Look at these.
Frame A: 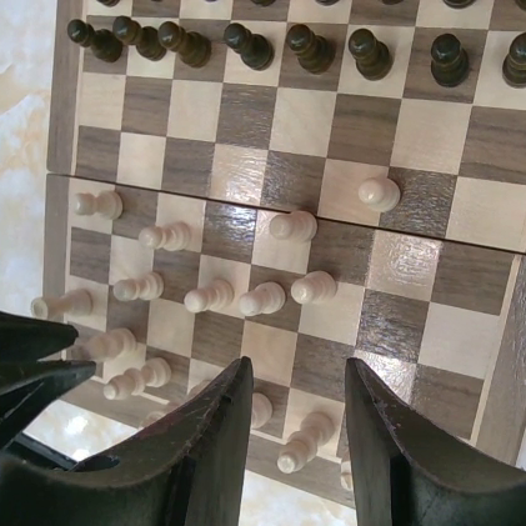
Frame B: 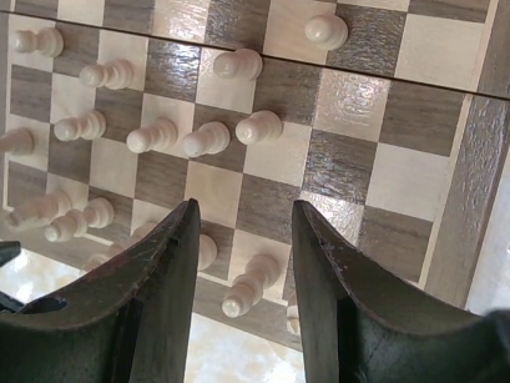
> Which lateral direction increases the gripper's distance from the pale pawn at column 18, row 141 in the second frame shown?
Right.
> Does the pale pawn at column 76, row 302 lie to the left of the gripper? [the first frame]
Yes.
